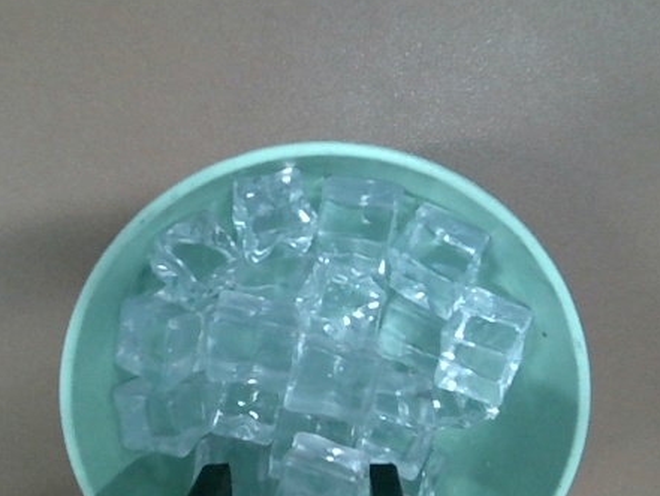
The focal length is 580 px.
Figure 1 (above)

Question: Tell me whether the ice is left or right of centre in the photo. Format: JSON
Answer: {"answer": "right"}

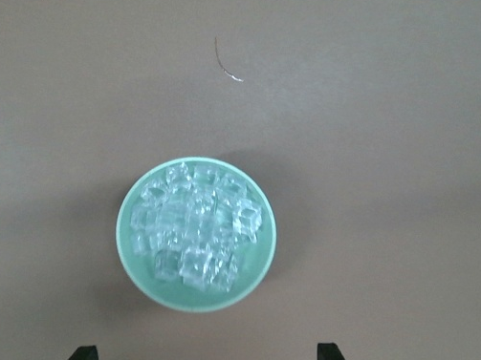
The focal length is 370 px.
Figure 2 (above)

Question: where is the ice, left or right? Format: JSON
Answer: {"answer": "left"}

